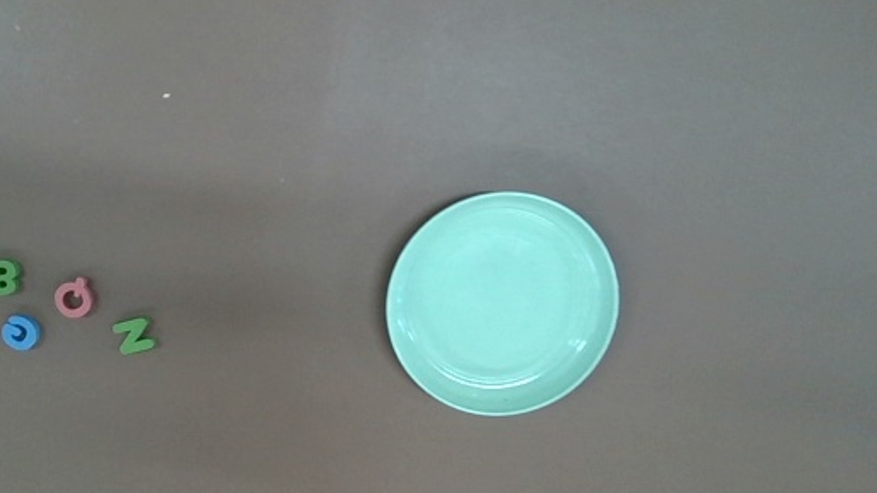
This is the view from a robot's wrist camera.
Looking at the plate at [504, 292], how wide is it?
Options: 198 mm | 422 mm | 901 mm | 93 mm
198 mm

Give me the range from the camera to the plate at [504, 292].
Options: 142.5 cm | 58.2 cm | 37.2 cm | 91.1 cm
58.2 cm

